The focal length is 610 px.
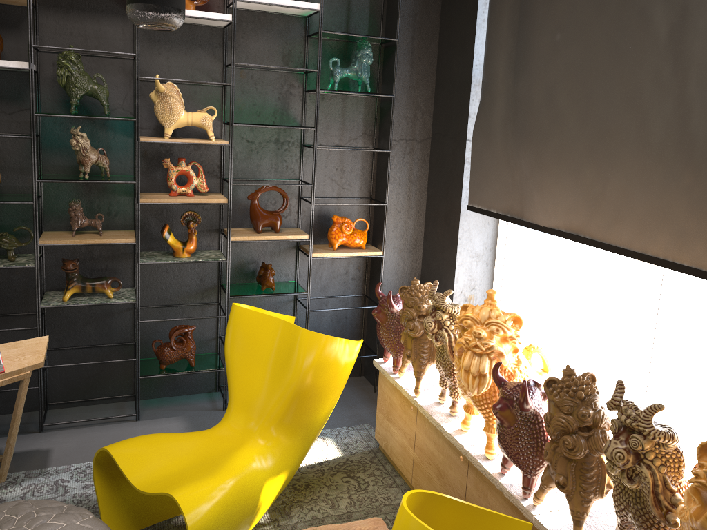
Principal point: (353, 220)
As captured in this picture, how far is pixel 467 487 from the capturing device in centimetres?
247

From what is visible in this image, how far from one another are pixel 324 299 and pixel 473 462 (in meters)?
1.93

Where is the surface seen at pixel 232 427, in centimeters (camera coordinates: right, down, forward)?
(-54, 93, 273)

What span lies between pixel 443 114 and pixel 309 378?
198 centimetres

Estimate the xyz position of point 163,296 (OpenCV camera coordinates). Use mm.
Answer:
(-1158, 462, 3731)

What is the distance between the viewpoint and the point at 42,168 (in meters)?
3.37

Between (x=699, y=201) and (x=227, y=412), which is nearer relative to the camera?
(x=699, y=201)

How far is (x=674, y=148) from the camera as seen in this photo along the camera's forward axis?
2.25 m

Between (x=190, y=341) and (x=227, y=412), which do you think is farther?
(x=190, y=341)

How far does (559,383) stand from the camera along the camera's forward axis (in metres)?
1.90

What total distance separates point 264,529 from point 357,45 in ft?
8.86

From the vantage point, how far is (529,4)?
119 inches

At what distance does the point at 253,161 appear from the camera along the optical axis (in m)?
3.79

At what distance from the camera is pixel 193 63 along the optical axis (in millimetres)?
3561

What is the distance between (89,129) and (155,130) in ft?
1.16

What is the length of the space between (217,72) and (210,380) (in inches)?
76.3

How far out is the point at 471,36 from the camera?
3.53m

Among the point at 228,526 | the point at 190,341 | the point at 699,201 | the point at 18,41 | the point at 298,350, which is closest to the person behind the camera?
the point at 699,201

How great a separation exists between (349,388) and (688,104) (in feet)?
9.05

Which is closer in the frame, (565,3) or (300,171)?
(565,3)

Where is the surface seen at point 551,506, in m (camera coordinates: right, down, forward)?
(0.67, 0.97, 2.07)

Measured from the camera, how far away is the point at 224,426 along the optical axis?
8.98 feet

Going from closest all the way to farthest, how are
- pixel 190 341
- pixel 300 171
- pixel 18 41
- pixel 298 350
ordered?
1. pixel 298 350
2. pixel 18 41
3. pixel 190 341
4. pixel 300 171
